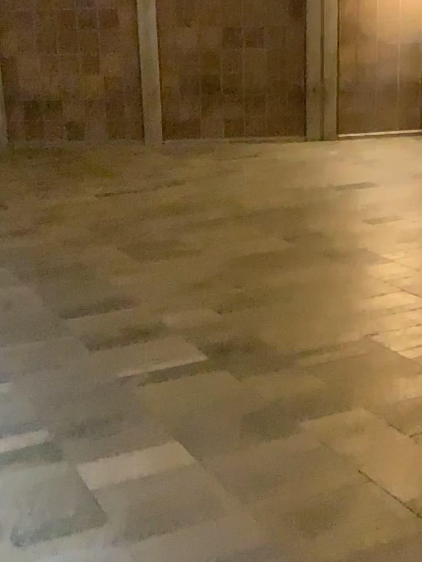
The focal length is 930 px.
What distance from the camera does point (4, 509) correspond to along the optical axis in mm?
3016

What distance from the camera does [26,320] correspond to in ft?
15.9

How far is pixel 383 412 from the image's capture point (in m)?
3.63

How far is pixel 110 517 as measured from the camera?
9.65 ft

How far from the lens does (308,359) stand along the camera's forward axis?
4185mm

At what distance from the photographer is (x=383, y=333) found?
4477mm

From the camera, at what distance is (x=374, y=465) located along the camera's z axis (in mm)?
3215

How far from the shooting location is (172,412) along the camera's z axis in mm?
3717

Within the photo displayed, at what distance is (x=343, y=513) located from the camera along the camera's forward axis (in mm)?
2912
